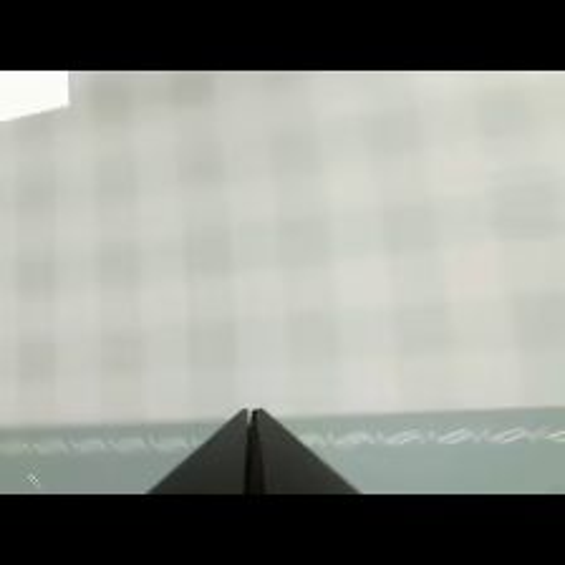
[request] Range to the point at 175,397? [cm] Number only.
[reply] 47.2
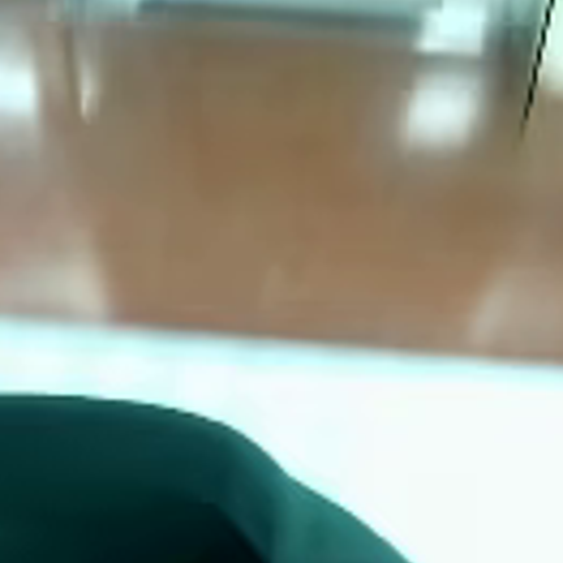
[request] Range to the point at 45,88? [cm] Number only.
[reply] 121.6
